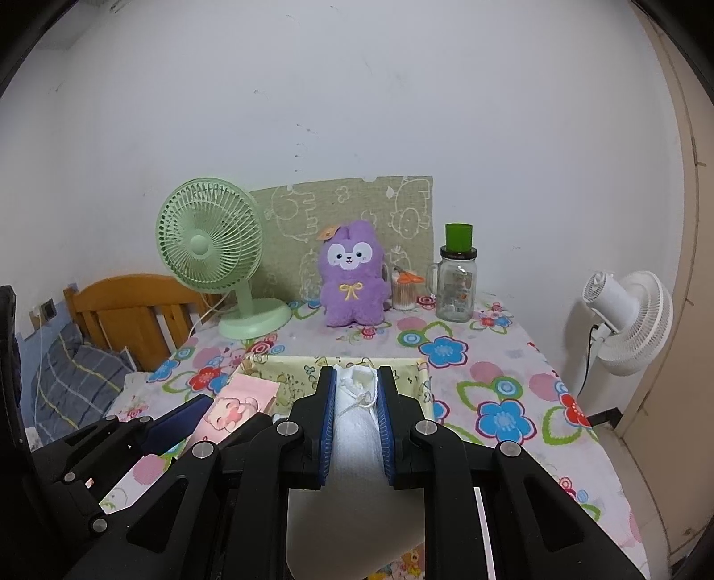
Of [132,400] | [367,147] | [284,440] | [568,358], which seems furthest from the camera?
[568,358]

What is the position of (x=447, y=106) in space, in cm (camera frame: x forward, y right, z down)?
(46.2, 20.3, -43.7)

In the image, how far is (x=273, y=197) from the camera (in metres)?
0.581

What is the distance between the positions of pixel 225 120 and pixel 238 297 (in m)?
0.440

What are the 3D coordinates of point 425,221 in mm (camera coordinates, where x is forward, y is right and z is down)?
(579, 158, -188)

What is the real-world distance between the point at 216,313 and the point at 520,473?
2.337 ft

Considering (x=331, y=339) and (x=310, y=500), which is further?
(x=331, y=339)

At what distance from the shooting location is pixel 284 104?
0.485 meters

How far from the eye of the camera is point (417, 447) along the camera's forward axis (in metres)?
0.072

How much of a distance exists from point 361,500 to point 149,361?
1.060 meters

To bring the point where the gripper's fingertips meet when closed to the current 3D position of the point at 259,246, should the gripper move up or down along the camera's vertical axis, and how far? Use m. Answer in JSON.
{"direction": "up", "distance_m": 0.138}

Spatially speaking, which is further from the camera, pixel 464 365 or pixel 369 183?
pixel 369 183

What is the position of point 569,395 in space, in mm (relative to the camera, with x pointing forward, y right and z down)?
(287, 304, 128)

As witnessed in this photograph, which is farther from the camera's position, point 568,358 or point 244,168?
point 568,358

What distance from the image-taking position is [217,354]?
1.549 feet

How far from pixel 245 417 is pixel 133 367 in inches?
38.86

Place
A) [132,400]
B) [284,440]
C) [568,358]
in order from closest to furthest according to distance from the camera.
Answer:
[284,440] < [132,400] < [568,358]

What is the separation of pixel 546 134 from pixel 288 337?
0.767 m

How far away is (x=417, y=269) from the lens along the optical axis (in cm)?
62.7

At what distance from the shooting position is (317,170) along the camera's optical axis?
1.806 feet

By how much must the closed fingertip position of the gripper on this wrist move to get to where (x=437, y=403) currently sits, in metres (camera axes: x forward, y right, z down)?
(0.199, 0.106, 0.089)

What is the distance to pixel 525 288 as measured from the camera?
0.615 metres

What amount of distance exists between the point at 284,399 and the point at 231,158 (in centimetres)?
56.4

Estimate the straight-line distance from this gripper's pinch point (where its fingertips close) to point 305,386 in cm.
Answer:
17.3

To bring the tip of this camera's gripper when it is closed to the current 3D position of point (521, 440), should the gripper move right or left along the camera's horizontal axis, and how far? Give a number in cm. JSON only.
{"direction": "right", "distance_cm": 19.1}

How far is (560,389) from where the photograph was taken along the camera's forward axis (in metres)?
0.303

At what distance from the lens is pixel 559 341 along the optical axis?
2.189ft
